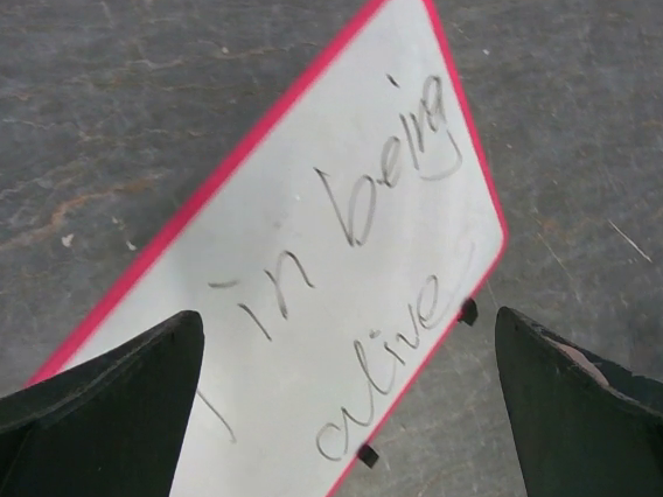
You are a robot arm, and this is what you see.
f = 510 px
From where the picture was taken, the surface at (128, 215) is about 0.416 m away.
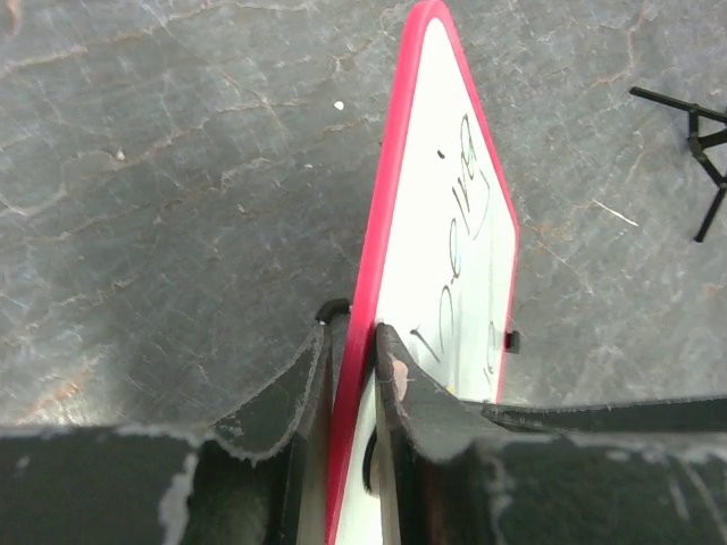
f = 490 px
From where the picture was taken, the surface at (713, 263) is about 0.563 m away.
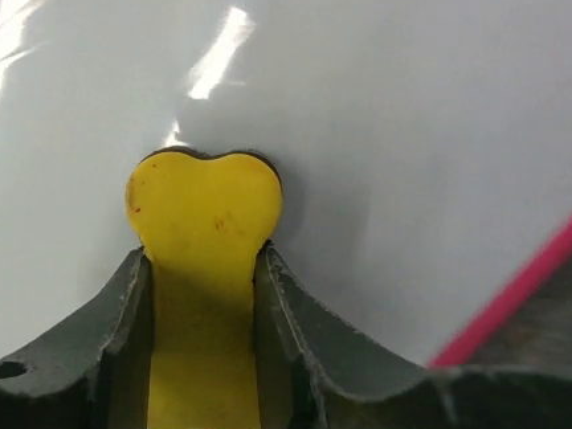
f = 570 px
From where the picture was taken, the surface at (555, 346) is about 0.175 m away.
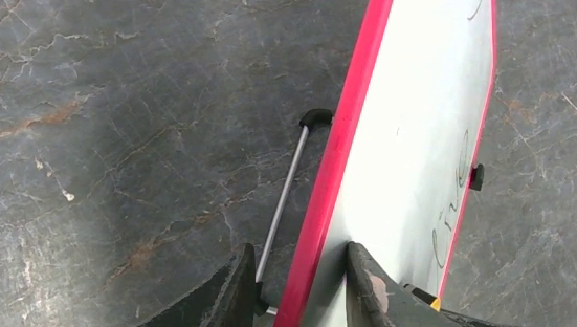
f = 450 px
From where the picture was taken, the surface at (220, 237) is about 0.315 m away.
